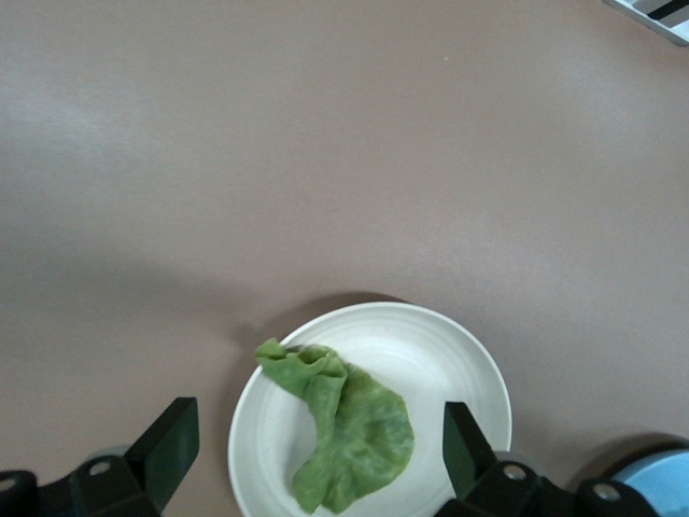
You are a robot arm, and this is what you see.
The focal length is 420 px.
(1) The lettuce at x=349, y=425: less than 25 in from camera?
Solution: Yes.
(2) I want to know how far the beige plate at x=452, y=365 is from the camera. Give it in inches. No need to be exact.
Solution: 12 in.
(3) Would you say the spot at pixel x=279, y=476 lies more than 6 in from where the camera is?
Solution: Yes.
(4) Using depth, how far is the lettuce at x=349, y=425 from the spot at pixel x=396, y=140 (inches)? No need to be exact.
Solution: 8 in.
(5) Along the viewing direction, how far away is the spot at pixel x=337, y=210 (inches)? No need to be exact.
Solution: 11 in.
(6) What distance separates the spot at pixel x=665, y=289 from the camera (inches)? No need to be exact.
Solution: 14 in.
(7) the depth at the spot at pixel x=337, y=433 (inches)? No need to be exact.
Solution: 11 in.
